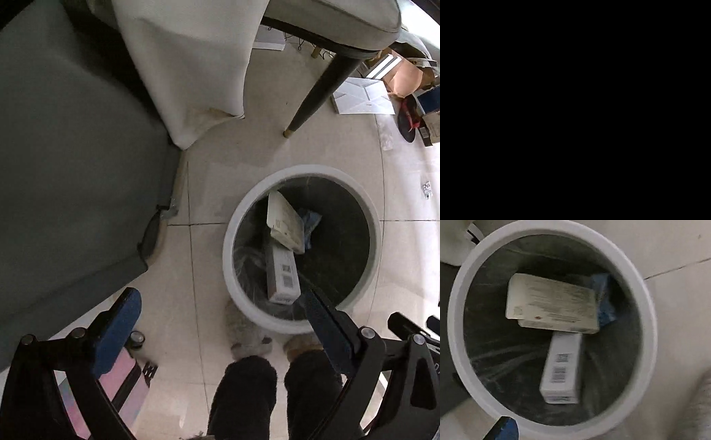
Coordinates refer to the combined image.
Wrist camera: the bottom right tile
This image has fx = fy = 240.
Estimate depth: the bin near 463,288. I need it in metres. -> 0.265 metres.
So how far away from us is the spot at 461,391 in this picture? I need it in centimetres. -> 49.1 centimetres.
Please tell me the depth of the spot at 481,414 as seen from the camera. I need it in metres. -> 0.623 metres.
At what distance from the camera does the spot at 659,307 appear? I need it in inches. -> 17.8 inches.
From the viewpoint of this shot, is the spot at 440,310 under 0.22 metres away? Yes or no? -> No.
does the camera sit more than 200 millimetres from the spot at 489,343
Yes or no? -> Yes.
